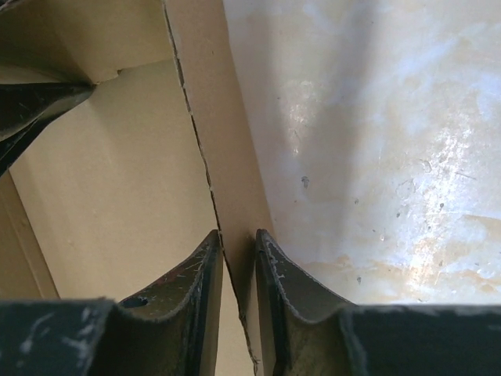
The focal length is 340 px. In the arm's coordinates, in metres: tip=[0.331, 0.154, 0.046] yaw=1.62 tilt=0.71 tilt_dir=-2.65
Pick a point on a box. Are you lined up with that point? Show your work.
Box: pixel (134, 176)
Going straight down, the gripper lands at: (239, 236)
Error right in the picture ≈ -0.078 m
Error up in the picture ≈ 0.015 m
Picture right, in the arm's axes = (cos(yaw), sin(yaw)) = (cos(1.62), sin(1.62)) = (-0.049, 0.999)
Picture up, in the arm's axes = (-sin(yaw), cos(yaw)) = (-0.999, -0.049)
Move = error right * picture right + error up * picture up = -0.078 * (-0.049, 0.999) + 0.015 * (-0.999, -0.049) = (-0.011, -0.079) m
Target = tip + move = (0.331, 0.154) + (-0.011, -0.079) = (0.320, 0.075) m
Length of the move = sqrt((-0.011)^2 + (-0.079)^2) = 0.080 m
Lined up (within 0.02 m)? 0.080 >= 0.02, so no
